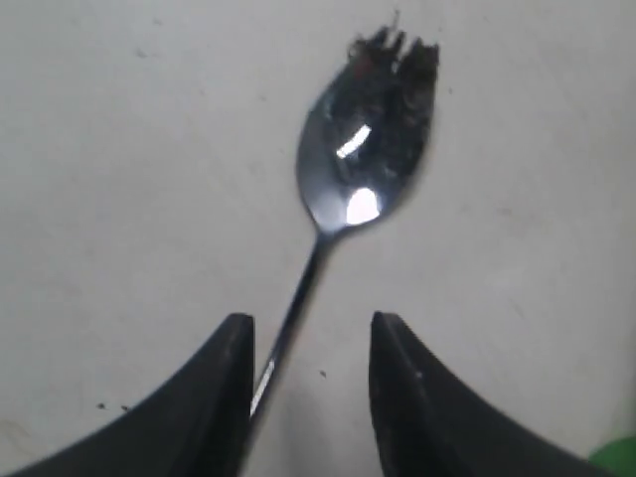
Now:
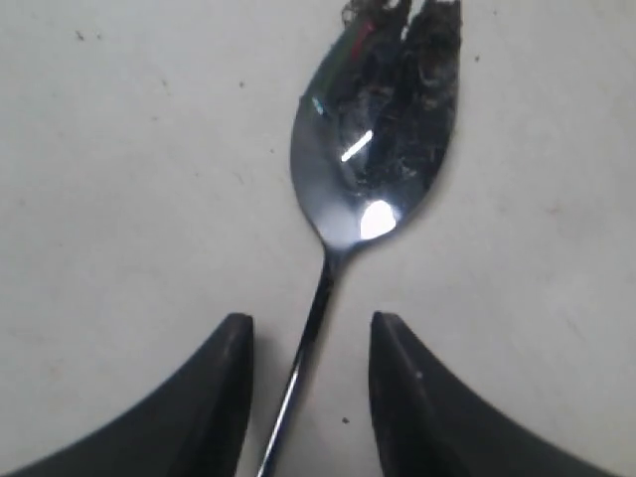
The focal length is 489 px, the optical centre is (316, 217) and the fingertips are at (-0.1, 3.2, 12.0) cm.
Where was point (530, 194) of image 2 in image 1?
[486, 196]
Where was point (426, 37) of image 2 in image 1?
[412, 72]
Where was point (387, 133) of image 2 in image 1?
[375, 141]
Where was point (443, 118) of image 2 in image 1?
[420, 133]
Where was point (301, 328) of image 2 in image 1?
[291, 296]
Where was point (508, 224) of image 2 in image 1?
[467, 219]
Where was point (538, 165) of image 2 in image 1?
[493, 174]
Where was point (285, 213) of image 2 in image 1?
[286, 199]
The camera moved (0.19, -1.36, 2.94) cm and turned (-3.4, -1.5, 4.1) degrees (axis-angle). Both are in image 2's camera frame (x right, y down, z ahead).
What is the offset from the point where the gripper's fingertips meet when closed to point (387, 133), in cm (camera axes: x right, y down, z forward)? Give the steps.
Same point in image 1: (375, 141)
Lens distortion: small
Corrected for the turn = (375, 141) rotated by (3.4, 1.5, -4.1) degrees = (382, 106)
Shift in y = 106 − 133 = -27 px
Pixels from centre = 106 − 217 = -111 px
Depth = (focal length × move down − pixels from centre × move ahead) / shift = (489 × (-1.36) − (-111) × 2.94) / (-27) = (-665.04 − (-326.34)) / (-27) = -338.7 / (-27) = 12.5 cm
Right of the camera = (x − centre x) × depth / focal length = (387 − 316) × 12.5 / 489 = 1.8 cm
Down from the camera = (y − centre y) × depth / focal length = (133 − 217) × 12.5 / 489 = -2.1 cm
Offset = (right, down, depth) − fingertips = (1.8, -2.1, 12.5) − (-0.1, 3.2, 12.0) = (1.9, -5.3, 0.5) cm
Would closing now pinch that exact spot? no
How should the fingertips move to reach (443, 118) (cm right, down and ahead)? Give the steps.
Same point in image 1: (420, 133)
Lens distortion: small
Corrected for the turn = (420, 133) rotated by (3.4, 1.5, -4.1) degrees = (427, 94)
Shift in y = 94 − 118 = -24 px
Pixels from centre = 94 − 217 = -123 px
Depth = (focal length × move down − pixels from centre × move ahead) / shift = (489 × (-1.36) − (-123) × 2.94) / (-24) = (-665.04 − (-361.62)) / (-24) = -303.42 / (-24) = 12.6 cm
Right of the camera = (x − centre x) × depth / focal length = (443 − 316) × 12.6 / 489 = 3.3 cm
Down from the camera = (y − centre y) × depth / focal length = (118 − 217) × 12.6 / 489 = -2.6 cm
Offset = (right, down, depth) − fingertips = (3.3, -2.6, 12.6) − (-0.1, 3.2, 12.0) = (3.4, -5.8, 0.6) cm
Would closing now pinch that exact spot? no
